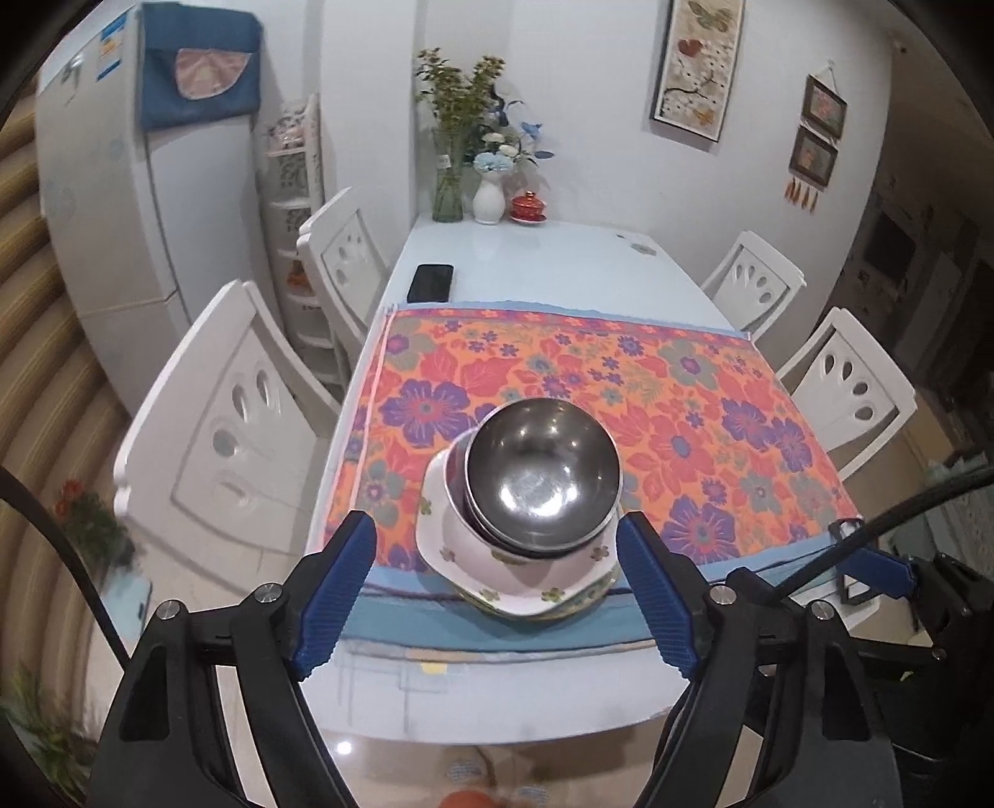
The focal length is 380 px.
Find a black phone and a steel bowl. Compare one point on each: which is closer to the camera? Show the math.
Black phone: pixel (433, 279), depth ≈ 72.8 cm
Steel bowl: pixel (543, 470), depth ≈ 29.9 cm
Depths: 29.9 < 72.8
Closer: steel bowl
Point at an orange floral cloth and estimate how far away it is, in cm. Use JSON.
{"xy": [722, 461], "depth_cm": 45.8}
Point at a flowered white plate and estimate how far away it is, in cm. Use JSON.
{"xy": [529, 587], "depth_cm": 30.5}
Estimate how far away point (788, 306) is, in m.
0.791
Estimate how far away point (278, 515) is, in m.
0.416
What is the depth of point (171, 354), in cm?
73.5
